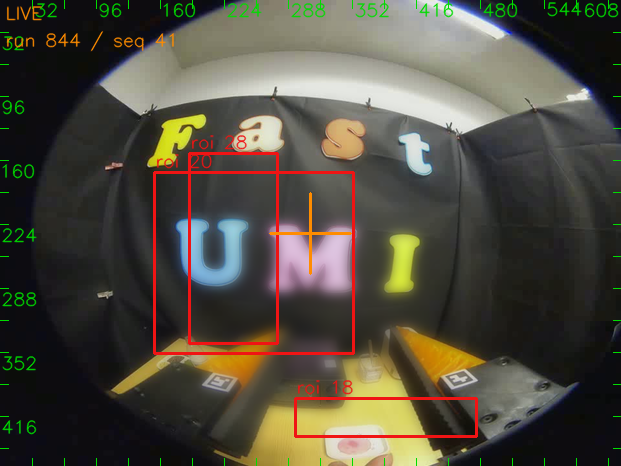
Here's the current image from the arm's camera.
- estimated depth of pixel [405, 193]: 842 mm
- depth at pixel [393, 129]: 850 mm
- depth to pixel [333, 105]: 820 mm
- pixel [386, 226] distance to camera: 831 mm
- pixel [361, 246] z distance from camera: 824 mm
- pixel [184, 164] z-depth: 772 mm
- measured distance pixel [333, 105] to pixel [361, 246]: 779 mm
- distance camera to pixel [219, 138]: 781 mm
